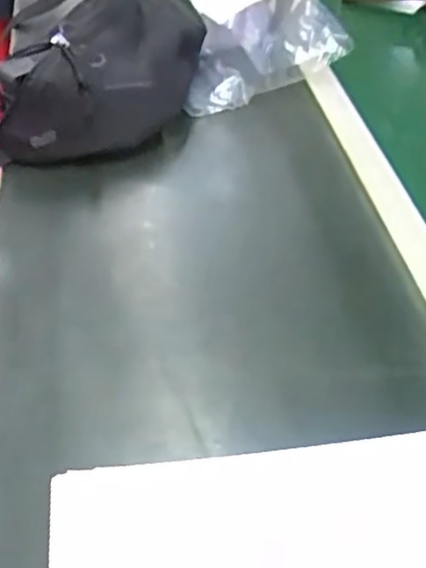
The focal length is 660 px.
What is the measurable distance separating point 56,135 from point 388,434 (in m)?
0.399

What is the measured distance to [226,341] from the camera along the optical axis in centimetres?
45.9

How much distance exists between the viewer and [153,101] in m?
0.631

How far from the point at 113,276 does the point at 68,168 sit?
0.156 m

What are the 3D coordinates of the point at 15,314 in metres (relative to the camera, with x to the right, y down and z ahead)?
(-0.139, 0.023, 0.475)

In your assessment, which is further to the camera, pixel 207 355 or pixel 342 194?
pixel 342 194

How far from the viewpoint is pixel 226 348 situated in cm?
45.4

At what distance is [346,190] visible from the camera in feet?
1.900

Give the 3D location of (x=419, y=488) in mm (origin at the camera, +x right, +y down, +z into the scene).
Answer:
(124, 123, 382)

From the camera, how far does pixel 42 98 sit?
0.599m

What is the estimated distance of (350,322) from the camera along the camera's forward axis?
0.464 metres

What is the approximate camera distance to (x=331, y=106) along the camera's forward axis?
68.7cm

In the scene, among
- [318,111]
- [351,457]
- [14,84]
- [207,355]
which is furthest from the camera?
[318,111]

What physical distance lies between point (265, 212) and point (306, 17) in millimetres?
275

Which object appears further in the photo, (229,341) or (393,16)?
(393,16)

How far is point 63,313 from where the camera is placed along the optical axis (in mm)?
478

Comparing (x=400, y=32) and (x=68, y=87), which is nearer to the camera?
(x=68, y=87)

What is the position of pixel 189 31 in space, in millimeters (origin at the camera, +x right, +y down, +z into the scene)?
(-21, -237, 678)

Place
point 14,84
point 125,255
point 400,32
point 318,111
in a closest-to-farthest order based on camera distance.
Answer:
point 125,255 < point 14,84 < point 318,111 < point 400,32

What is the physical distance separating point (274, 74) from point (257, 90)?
2.3 cm

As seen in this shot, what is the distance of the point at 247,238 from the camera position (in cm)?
53.5

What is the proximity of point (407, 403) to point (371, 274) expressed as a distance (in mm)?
127

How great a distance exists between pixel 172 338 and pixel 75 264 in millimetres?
108
